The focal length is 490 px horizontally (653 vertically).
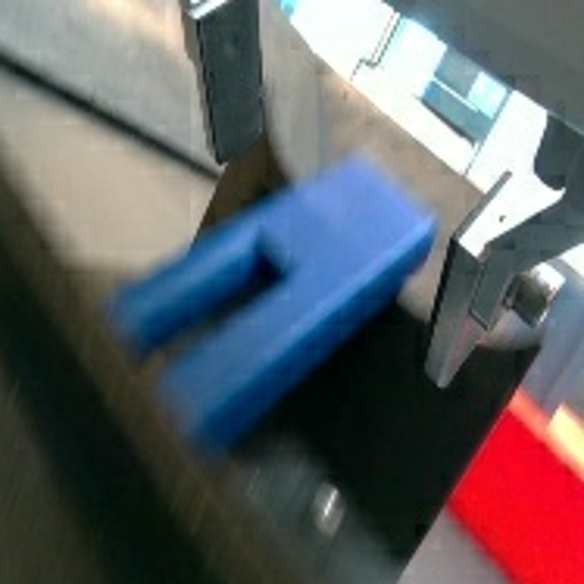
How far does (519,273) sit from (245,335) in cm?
6.3

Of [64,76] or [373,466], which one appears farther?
[64,76]

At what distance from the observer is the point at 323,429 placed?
16.2cm

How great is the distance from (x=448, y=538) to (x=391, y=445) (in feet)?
0.253

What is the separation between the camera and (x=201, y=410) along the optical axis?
0.332ft

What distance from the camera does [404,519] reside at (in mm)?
147

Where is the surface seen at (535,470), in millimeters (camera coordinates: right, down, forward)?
(107, 59, 208)

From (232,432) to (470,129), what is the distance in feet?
7.850

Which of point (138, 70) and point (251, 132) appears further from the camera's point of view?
point (138, 70)

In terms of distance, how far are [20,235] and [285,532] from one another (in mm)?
80

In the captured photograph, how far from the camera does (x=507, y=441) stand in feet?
0.700

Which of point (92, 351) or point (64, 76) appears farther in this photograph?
point (64, 76)

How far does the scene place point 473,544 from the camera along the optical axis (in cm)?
21.3

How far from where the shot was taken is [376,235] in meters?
0.143

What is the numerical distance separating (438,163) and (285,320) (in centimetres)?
52.8

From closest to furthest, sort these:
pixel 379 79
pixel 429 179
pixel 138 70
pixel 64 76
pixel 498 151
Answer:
1. pixel 64 76
2. pixel 138 70
3. pixel 429 179
4. pixel 498 151
5. pixel 379 79

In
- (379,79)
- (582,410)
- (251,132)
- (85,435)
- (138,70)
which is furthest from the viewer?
(379,79)

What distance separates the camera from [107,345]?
7.8cm

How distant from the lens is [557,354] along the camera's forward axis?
0.779 feet

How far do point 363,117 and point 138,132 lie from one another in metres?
0.364

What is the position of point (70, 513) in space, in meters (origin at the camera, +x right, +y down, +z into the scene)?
(-0.045, 0.034, 0.098)

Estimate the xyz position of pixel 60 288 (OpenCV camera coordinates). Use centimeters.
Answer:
(-3.8, 0.0, 8.2)

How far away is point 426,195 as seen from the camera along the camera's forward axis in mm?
595
